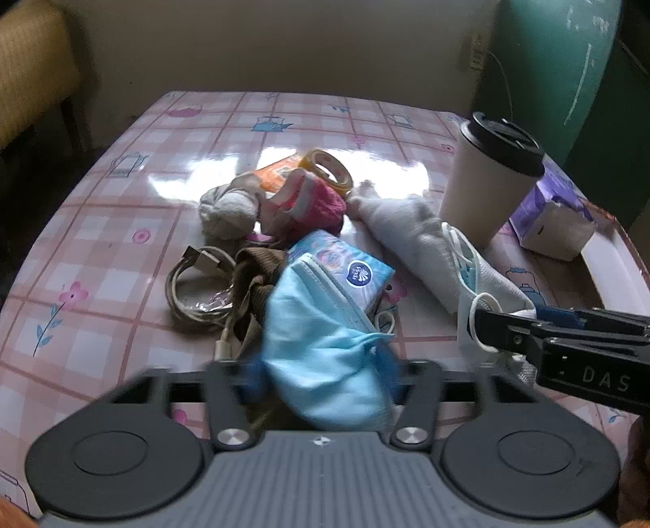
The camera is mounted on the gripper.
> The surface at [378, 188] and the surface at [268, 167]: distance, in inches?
5.0 inches
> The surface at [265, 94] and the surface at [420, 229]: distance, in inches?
18.2 inches
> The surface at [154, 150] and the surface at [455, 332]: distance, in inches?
16.4 inches
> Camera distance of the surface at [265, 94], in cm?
50.3 centimeters
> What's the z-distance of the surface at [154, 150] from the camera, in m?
0.340 meters
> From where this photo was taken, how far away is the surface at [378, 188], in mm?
334 millimeters
